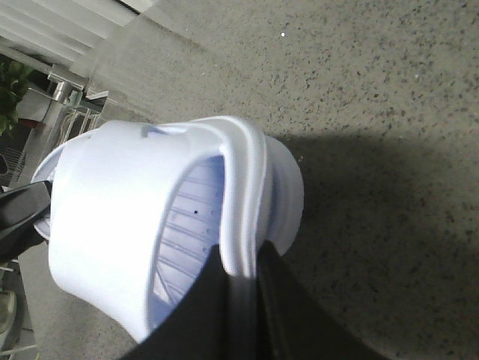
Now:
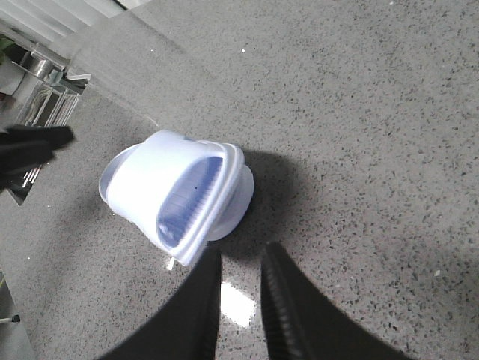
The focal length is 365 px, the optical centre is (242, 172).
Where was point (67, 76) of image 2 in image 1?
[87, 96]
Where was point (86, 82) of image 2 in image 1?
[105, 99]
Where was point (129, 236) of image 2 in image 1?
hidden
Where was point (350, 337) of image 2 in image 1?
on the gripper
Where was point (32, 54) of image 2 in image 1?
[49, 77]
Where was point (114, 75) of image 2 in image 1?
[131, 89]
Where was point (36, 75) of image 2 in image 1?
[55, 99]
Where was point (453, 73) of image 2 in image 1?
out of view
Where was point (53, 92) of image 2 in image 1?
[79, 114]
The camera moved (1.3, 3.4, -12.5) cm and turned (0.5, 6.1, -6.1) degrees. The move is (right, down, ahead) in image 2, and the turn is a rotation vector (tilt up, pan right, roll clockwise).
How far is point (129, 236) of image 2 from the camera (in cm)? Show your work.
In image 1: hidden, so can't triangulate
Depth by eye: about 45.1 cm
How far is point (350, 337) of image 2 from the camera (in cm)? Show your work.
In image 1: it moves with the camera, so can't triangulate
Depth by eye: about 6.6 cm
